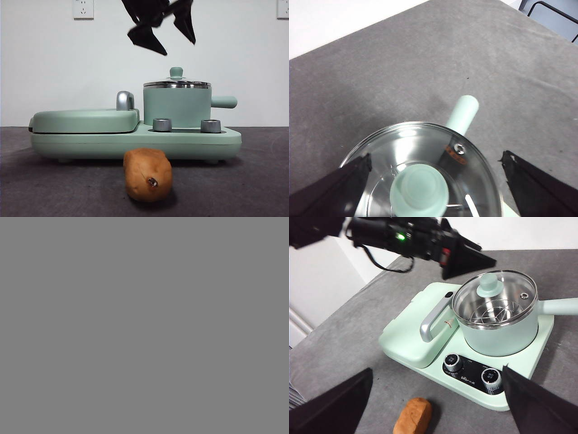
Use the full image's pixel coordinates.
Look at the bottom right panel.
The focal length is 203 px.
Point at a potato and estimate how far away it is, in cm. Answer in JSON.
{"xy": [413, 416], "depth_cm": 38.3}
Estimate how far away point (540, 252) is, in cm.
68.1
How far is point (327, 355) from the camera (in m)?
0.700
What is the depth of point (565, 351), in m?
0.417
